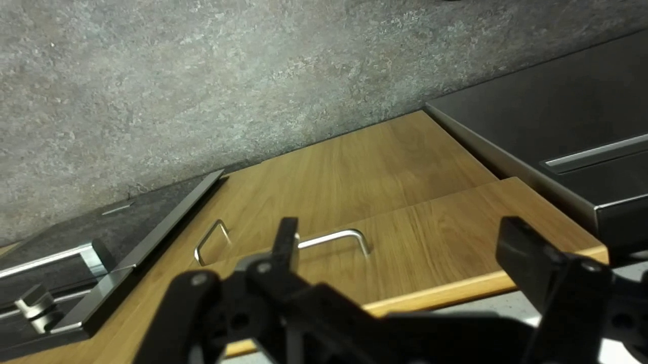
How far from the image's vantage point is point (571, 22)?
3.202ft

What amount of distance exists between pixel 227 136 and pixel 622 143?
3.135 ft

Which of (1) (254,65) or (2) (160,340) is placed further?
(1) (254,65)

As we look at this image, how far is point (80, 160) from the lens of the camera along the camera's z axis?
1.169 meters

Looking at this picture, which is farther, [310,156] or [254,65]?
[254,65]

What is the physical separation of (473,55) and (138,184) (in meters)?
1.074

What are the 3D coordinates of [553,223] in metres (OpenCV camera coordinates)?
(0.192, 0.034, 0.313)

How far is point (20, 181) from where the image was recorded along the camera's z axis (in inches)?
47.83

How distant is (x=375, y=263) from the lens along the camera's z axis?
350 millimetres

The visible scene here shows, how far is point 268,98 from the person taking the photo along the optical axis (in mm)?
1078

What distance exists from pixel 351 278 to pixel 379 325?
26.5cm

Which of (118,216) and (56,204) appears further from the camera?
(56,204)

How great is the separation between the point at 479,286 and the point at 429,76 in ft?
2.843

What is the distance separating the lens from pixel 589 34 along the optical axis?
3.227 ft

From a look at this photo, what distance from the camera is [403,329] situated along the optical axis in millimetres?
88

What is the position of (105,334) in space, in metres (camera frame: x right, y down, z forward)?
(-0.267, 0.185, 0.452)

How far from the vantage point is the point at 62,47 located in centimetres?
106.6
